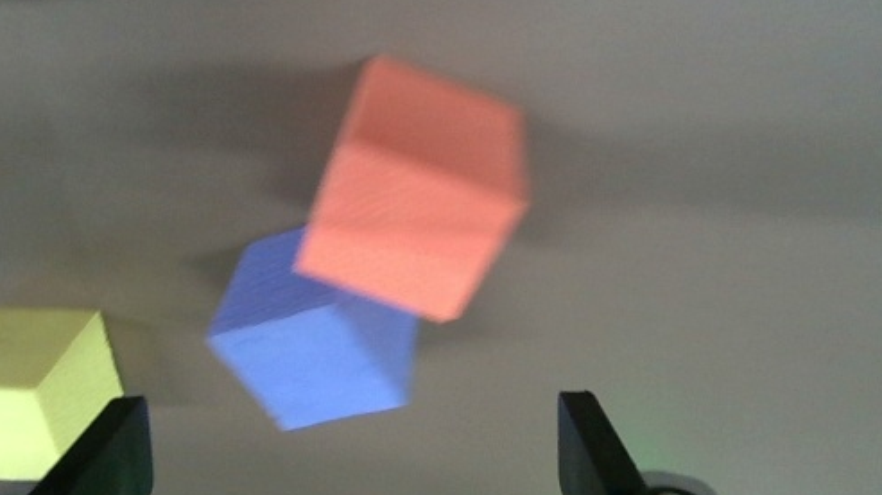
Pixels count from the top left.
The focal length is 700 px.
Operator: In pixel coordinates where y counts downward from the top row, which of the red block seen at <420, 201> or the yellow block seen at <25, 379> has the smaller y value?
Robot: the red block
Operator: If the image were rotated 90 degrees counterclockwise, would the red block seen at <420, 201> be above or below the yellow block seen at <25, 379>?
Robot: above
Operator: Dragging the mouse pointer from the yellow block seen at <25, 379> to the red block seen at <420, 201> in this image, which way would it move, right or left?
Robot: right
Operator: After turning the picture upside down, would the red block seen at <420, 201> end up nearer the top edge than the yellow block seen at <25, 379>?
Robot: no
